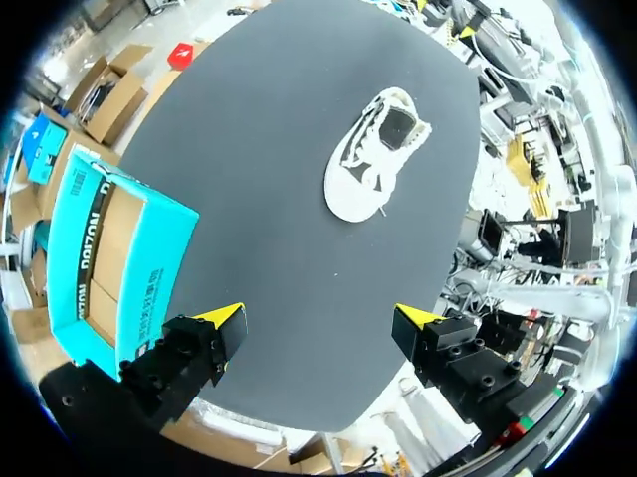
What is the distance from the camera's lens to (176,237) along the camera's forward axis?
238mm

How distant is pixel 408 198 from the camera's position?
0.352 meters

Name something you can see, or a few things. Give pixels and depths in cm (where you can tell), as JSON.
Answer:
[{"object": "shoe", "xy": [373, 160], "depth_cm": 26.0}, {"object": "shoebox", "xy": [110, 258]}]

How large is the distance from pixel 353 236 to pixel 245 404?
394 mm

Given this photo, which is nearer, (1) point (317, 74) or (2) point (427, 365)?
(2) point (427, 365)

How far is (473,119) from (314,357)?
68.7 centimetres

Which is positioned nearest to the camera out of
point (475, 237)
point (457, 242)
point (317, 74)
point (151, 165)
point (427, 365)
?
point (427, 365)

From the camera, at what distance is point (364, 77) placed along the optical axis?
34.2 cm

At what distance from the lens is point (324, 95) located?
1.069ft

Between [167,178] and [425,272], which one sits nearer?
[167,178]

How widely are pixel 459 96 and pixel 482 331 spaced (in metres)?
1.352

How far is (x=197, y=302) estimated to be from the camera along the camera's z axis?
285 millimetres

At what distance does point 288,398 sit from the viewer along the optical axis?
1.013 feet

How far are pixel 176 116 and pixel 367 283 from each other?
0.460m

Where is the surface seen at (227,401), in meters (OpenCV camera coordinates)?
(-0.185, 0.337, 0.285)

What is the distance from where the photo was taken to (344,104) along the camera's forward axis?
0.332 metres

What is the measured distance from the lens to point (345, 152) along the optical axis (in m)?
0.289

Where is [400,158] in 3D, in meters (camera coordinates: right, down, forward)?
(0.108, -0.100, 0.256)
